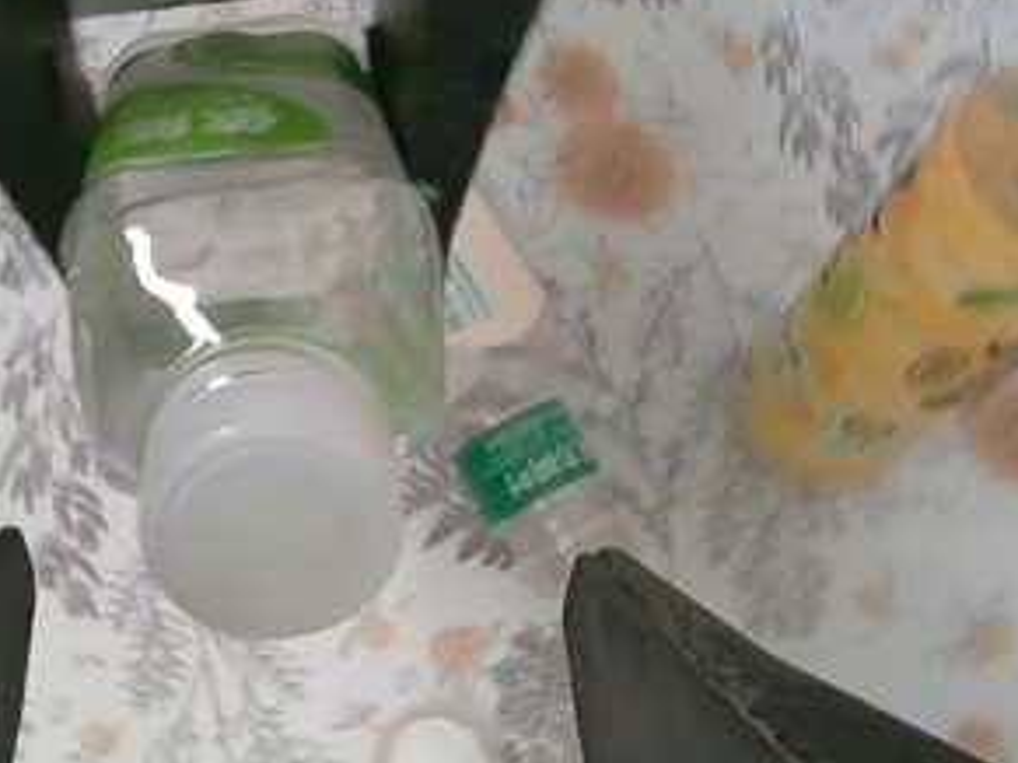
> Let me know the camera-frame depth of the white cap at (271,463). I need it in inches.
Roughly 6.8 in.
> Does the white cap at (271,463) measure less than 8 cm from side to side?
yes
